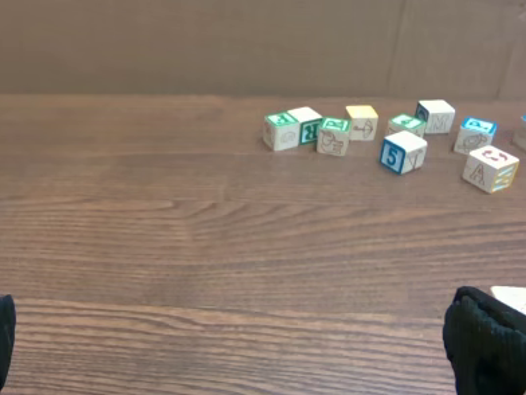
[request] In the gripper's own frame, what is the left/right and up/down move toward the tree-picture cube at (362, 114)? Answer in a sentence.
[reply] The gripper should go 16.3 cm to the right and 9.7 cm down.
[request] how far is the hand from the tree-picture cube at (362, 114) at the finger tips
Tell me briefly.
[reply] Around 42.4 cm to the tree-picture cube at (362, 114).
